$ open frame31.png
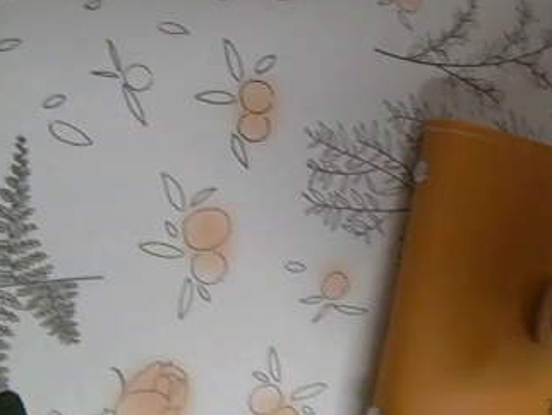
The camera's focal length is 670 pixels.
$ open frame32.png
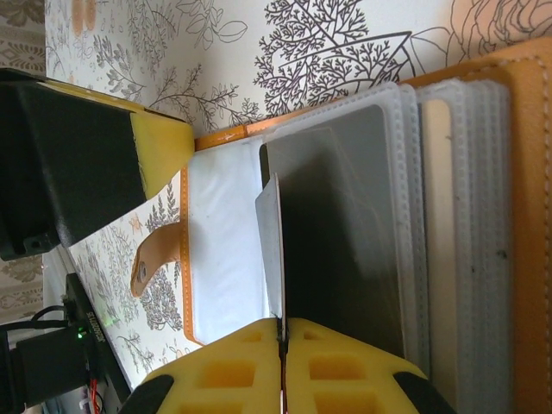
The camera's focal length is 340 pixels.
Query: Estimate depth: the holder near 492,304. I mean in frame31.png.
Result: ~19.4 cm
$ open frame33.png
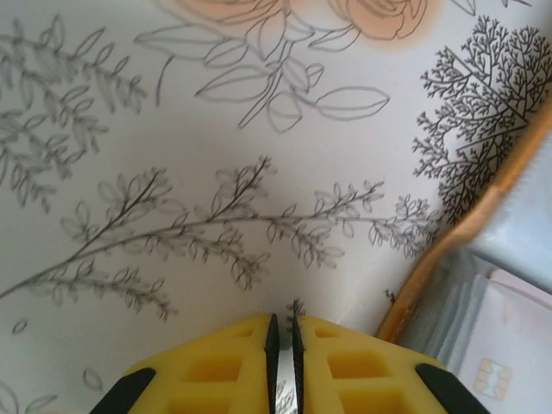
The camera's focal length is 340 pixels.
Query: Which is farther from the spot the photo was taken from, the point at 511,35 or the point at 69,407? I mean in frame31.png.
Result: The point at 511,35
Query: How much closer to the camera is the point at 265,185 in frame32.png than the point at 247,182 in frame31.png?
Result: 6.2 cm
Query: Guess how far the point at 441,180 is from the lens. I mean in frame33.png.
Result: ~9.8 cm
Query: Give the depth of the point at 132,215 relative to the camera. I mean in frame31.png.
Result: ~16.6 cm
